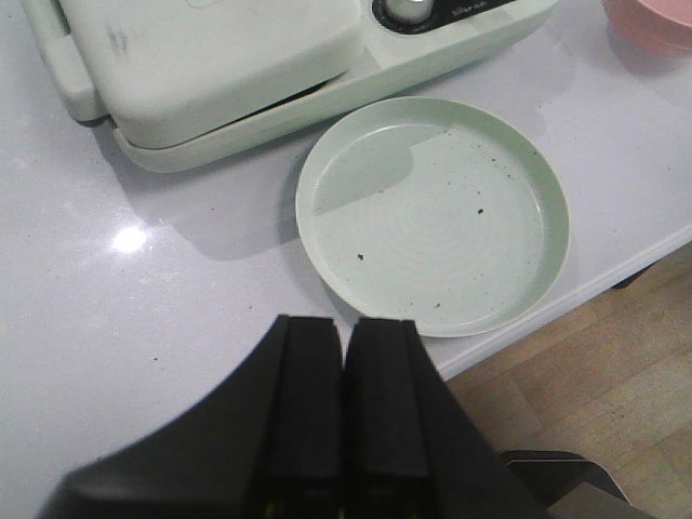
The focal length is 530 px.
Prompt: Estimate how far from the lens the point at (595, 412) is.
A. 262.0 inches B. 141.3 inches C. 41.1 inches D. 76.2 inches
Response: C

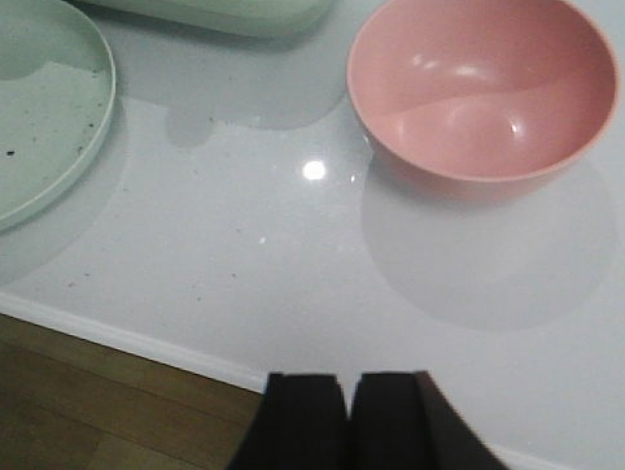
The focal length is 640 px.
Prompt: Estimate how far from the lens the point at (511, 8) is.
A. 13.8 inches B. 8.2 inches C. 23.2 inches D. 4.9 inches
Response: A

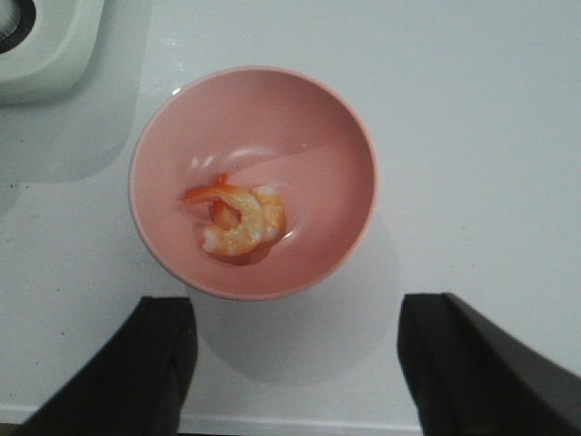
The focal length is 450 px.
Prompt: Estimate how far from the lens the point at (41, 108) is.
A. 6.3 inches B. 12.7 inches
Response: B

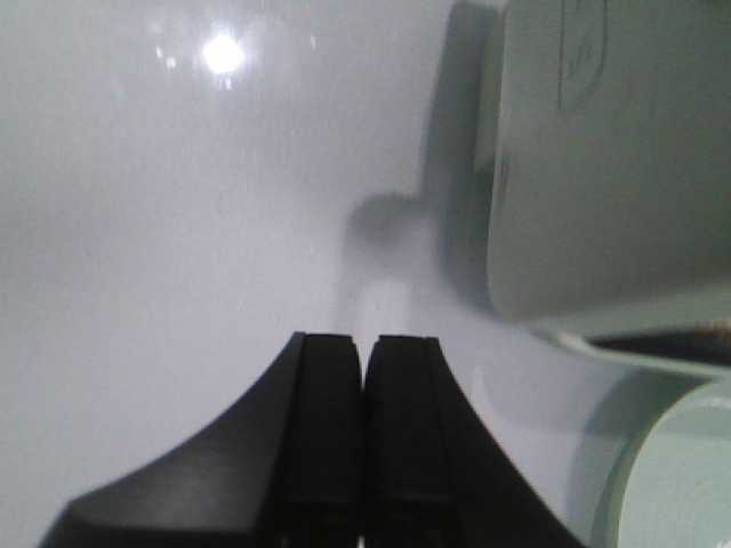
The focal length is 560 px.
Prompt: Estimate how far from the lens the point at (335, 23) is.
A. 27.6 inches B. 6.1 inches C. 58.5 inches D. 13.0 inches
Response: D

